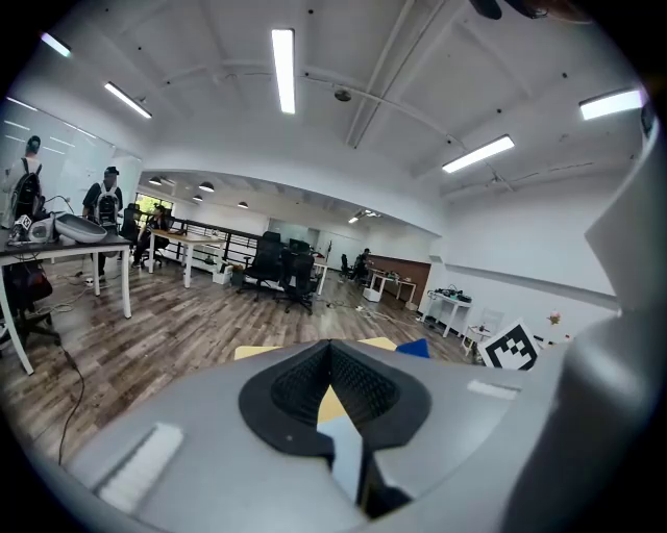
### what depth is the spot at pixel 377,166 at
316.0 centimeters

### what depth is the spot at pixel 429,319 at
353.5 centimeters

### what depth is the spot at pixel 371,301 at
415.3 centimeters

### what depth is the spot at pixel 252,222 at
484.0 centimeters

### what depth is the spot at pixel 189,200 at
436.7 centimeters

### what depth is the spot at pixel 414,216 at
338.1 centimeters

